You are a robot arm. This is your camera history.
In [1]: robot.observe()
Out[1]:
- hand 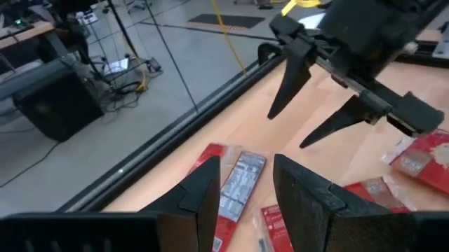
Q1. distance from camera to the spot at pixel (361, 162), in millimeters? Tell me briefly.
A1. Depth: 316 millimetres.

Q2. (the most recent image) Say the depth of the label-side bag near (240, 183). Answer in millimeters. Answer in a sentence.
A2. I'd estimate 315 millimetres.

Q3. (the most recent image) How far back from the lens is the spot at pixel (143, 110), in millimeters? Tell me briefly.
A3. Around 2113 millimetres.

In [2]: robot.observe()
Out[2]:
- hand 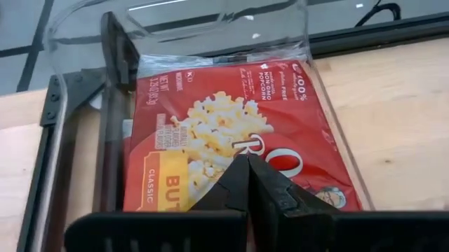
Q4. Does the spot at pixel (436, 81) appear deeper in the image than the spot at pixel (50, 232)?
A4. yes

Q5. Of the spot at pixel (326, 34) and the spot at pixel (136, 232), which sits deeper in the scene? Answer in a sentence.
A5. The spot at pixel (326, 34) is further away.

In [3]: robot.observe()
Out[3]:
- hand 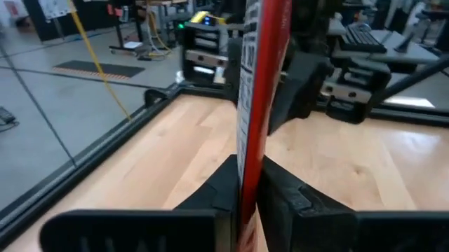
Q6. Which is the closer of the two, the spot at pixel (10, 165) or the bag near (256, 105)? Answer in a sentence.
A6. The bag near (256, 105) is nearer.

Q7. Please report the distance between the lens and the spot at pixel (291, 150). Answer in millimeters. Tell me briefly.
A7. Roughly 467 millimetres.

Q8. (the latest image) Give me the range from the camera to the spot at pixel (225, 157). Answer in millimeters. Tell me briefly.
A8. Around 448 millimetres.

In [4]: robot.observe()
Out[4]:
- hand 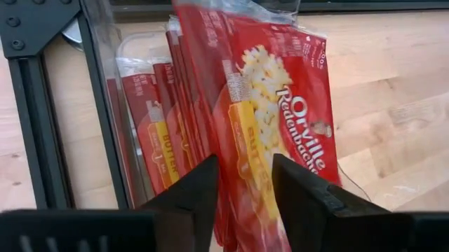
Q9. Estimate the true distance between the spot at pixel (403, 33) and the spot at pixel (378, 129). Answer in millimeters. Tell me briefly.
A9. Just about 193 millimetres.

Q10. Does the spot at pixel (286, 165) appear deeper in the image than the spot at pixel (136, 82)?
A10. no

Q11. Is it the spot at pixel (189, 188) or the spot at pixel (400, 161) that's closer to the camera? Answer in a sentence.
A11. The spot at pixel (189, 188) sits closer.

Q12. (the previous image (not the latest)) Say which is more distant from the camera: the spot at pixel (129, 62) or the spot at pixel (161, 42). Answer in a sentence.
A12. It would be the spot at pixel (161, 42).

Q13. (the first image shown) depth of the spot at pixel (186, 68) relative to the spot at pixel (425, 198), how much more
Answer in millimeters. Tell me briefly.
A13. Close to 2344 millimetres.

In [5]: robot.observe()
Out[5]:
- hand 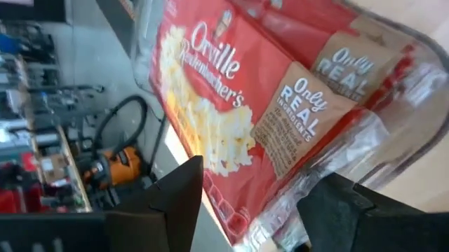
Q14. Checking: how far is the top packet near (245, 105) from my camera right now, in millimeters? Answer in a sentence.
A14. That's 115 millimetres.

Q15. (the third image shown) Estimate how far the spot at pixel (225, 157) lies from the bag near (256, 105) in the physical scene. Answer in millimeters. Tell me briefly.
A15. approx 381 millimetres

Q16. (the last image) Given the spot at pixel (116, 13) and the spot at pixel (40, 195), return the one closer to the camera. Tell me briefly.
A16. the spot at pixel (116, 13)

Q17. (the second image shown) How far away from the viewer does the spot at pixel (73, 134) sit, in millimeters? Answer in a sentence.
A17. It's roughly 226 millimetres from the lens.

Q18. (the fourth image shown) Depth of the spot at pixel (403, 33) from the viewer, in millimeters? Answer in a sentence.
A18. I'd estimate 389 millimetres.

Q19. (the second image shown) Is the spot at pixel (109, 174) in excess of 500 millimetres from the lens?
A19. no

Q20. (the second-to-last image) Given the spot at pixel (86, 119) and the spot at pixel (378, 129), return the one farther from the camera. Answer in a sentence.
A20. The more distant is the spot at pixel (378, 129).

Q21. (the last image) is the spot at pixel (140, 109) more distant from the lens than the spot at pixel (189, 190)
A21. yes

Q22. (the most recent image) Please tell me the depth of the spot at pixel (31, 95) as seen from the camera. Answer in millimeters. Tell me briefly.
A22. Estimated at 2921 millimetres.

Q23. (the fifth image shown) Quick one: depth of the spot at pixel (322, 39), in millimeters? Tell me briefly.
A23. Around 101 millimetres.

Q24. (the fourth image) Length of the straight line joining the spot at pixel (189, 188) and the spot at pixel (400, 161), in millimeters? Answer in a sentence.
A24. It comes to 384 millimetres.

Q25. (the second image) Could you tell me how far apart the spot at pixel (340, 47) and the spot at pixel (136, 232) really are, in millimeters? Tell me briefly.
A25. ~263 millimetres

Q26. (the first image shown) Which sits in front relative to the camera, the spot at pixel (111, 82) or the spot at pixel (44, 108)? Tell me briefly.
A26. Closer: the spot at pixel (44, 108)

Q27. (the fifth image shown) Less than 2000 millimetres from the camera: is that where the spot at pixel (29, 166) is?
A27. no

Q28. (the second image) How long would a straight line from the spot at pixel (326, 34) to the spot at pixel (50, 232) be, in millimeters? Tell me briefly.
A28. About 316 millimetres apart.

